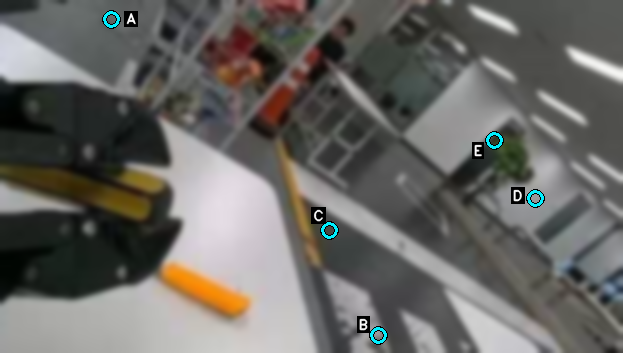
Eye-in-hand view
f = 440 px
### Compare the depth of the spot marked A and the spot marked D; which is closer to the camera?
spot marked A

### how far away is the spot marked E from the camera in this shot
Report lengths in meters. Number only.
7.0

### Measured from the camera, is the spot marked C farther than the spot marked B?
yes

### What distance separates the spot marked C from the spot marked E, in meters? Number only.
4.9

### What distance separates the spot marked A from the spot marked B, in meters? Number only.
2.9

